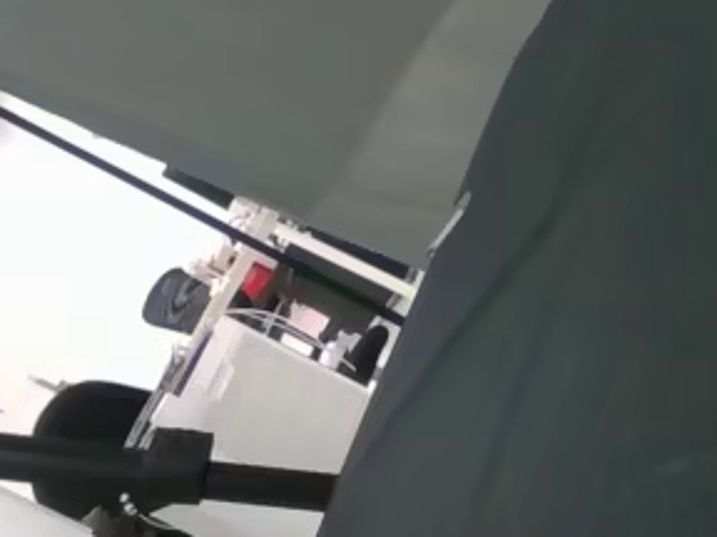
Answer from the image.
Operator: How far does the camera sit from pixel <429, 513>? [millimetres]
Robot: That's 518 millimetres.
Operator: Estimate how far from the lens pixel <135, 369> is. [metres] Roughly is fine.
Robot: Estimated at 6.57 metres.
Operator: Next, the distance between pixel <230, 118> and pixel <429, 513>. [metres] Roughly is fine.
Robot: It's about 1.62 metres.
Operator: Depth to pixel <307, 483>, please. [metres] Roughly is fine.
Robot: 0.77 metres.
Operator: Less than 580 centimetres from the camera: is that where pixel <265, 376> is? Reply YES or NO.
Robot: YES
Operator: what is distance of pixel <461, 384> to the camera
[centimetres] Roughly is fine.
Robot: About 58 centimetres from the camera.
